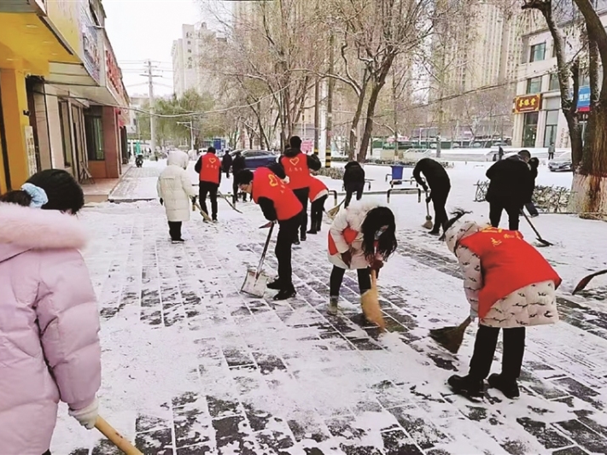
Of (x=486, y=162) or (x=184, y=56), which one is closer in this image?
(x=184, y=56)

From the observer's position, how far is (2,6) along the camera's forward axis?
4095 mm

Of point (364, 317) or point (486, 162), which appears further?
point (486, 162)

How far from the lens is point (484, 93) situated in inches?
1543

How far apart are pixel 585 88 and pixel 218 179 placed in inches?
1097

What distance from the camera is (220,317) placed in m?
4.07

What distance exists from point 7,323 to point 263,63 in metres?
19.5

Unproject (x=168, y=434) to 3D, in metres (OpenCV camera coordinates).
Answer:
(-0.70, 1.07, 2.46)

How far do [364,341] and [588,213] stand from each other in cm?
695

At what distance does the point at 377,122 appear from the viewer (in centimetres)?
3127

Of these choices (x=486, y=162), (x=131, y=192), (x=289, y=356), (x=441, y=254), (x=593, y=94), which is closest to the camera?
(x=289, y=356)

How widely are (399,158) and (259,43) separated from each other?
16431 mm

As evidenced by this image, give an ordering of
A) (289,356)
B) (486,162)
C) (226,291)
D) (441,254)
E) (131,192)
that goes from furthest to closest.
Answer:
1. (486,162)
2. (131,192)
3. (441,254)
4. (226,291)
5. (289,356)

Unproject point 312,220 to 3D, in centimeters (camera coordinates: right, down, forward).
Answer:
(15, -11, 775)

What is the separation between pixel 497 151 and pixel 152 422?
110ft

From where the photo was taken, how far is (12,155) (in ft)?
27.6

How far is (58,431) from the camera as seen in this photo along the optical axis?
2.45 meters

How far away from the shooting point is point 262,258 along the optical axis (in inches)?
195

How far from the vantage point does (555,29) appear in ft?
33.2

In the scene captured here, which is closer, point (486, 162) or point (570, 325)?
point (570, 325)

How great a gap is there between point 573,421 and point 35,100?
37.5 ft

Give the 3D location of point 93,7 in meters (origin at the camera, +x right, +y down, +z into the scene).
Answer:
(-5.65, -5.93, 12.72)

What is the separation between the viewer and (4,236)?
1.48 metres
